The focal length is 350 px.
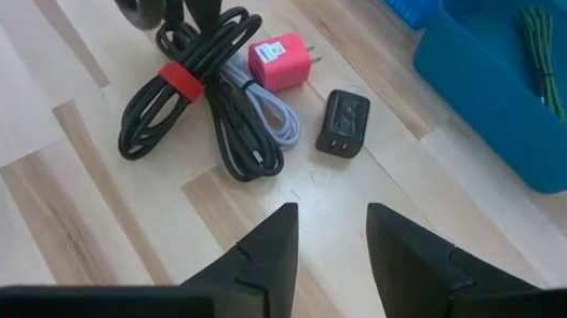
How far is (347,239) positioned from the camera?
0.802ft

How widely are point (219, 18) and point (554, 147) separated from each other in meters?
0.249

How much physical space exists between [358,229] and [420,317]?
0.182 m

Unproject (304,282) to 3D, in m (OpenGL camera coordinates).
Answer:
(0.014, -0.081, -0.229)

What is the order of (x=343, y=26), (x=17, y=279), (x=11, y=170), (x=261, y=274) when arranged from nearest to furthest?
1. (x=261, y=274)
2. (x=17, y=279)
3. (x=11, y=170)
4. (x=343, y=26)

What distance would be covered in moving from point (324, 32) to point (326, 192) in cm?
15.6

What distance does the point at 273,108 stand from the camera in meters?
0.270

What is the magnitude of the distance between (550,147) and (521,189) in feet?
0.165

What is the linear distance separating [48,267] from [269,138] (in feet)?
0.513

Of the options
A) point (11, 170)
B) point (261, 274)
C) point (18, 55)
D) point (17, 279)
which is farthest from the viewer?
point (18, 55)

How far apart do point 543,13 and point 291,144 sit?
1.031 ft

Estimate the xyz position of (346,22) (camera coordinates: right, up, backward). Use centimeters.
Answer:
(6.0, 13.2, -33.2)

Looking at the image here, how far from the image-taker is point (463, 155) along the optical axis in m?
0.287

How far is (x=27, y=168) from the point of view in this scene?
236 mm

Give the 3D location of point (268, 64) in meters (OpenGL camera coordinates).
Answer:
(-0.011, 0.070, -0.258)

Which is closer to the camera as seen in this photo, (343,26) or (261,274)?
(261,274)

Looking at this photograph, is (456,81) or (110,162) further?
(456,81)

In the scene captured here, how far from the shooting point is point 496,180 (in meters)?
0.281

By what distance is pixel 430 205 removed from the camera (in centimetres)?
26.4

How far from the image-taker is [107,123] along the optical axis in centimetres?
25.7

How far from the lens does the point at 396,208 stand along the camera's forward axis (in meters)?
0.259

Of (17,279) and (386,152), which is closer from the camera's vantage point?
(17,279)

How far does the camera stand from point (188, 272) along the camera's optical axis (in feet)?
0.731
